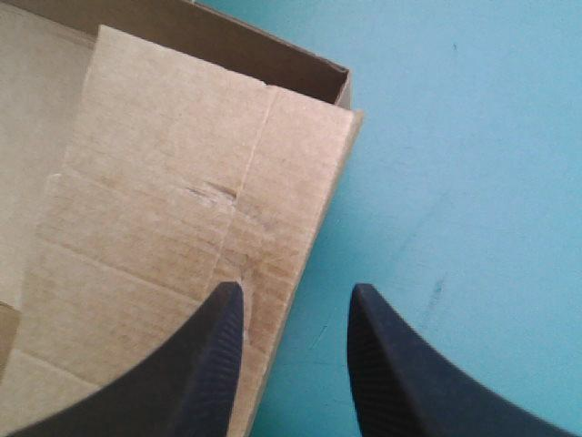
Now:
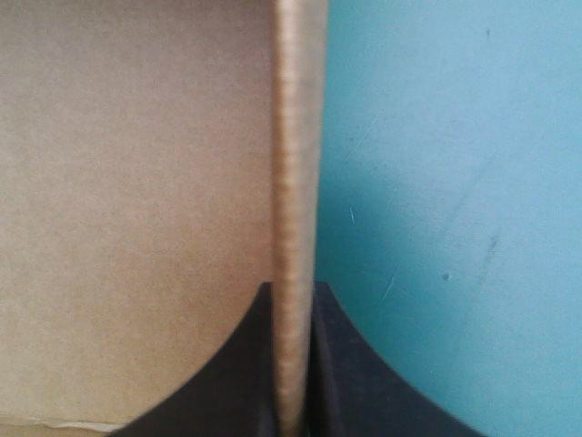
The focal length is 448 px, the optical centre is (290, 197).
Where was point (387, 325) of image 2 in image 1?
[318, 374]
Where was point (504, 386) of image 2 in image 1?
out of view
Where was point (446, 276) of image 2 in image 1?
hidden
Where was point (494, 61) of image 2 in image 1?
[457, 83]
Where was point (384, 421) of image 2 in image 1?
on the gripper
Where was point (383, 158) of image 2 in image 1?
hidden
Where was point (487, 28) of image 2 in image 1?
[454, 43]
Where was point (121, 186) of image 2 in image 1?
out of view
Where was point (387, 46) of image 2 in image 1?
[340, 48]
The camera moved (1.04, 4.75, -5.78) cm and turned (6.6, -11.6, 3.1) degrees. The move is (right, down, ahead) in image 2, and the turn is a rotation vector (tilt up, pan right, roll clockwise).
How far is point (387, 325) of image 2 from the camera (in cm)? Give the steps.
Match in image 1: (318, 374)
Lens distortion: small
Without the rotation = (318, 374) rotated by (-6.6, 11.6, -3.1) degrees = (428, 441)
Shift in y = 441 - 325 = 116 px
Pixels from centre = 441 - 197 = 244 px
Depth = (focal length × move down - pixels from centre × move ahead) / shift = (448 × 4.75 - 244 × (-5.78)) / 116 = (2128 - (-1410.32)) / 116 = 3538.32 / 116 = 30.5 cm
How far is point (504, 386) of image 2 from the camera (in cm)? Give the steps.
Match in image 1: out of view, so can't triangulate
Depth ≈ 28.5 cm
